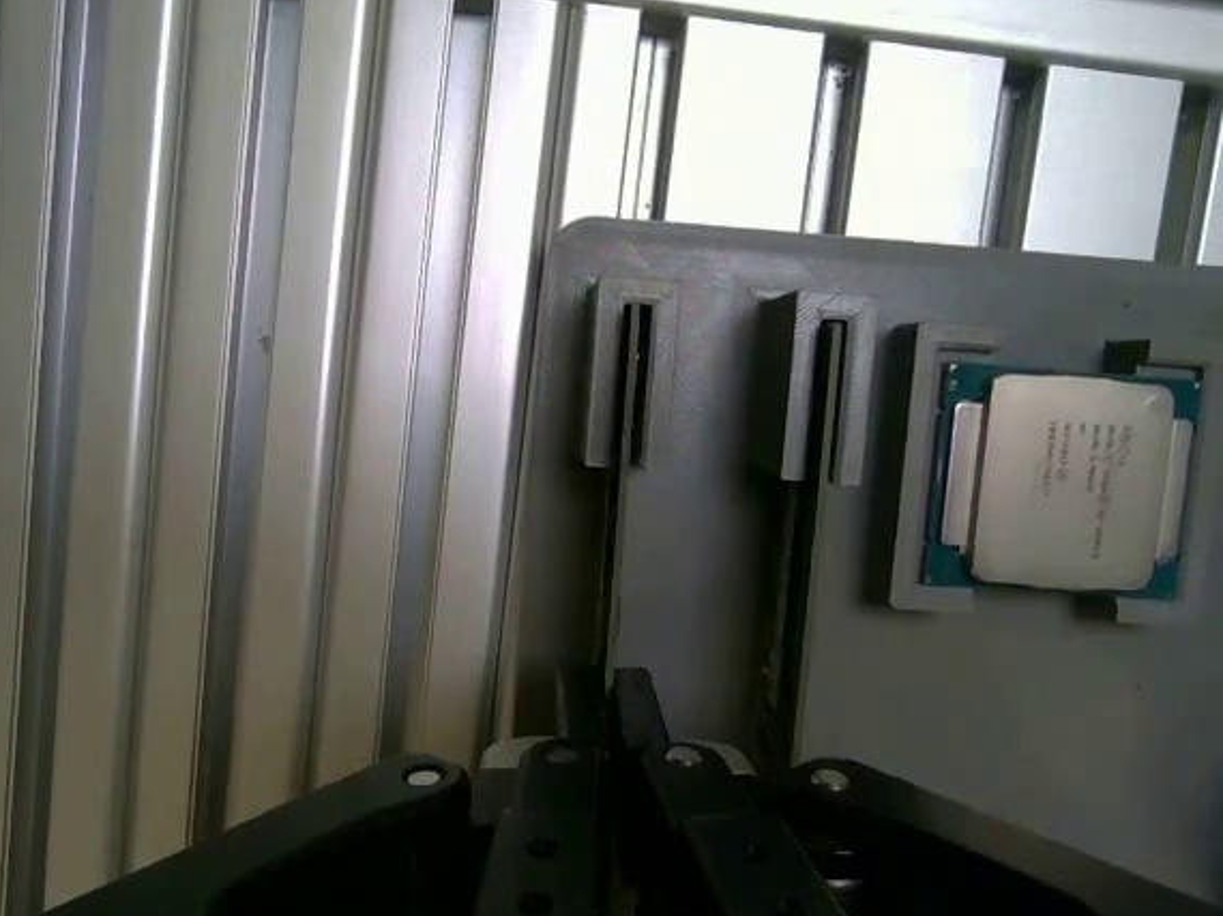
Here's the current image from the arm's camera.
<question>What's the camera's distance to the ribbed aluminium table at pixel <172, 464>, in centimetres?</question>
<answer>Looks like 18.2 centimetres.</answer>
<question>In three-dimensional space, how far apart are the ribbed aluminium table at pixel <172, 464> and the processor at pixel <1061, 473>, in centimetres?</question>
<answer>Around 18.3 centimetres, point to point.</answer>
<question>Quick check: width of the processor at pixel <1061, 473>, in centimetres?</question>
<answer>Around 5.2 centimetres, I'd say.</answer>
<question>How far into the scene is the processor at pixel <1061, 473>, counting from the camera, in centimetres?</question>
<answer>Roughly 16.4 centimetres.</answer>
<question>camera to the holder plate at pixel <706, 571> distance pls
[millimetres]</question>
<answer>The holder plate at pixel <706, 571> sits about 178 millimetres away.</answer>
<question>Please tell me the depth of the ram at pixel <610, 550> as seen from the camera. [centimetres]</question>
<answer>The camera is 16.5 centimetres from the ram at pixel <610, 550>.</answer>
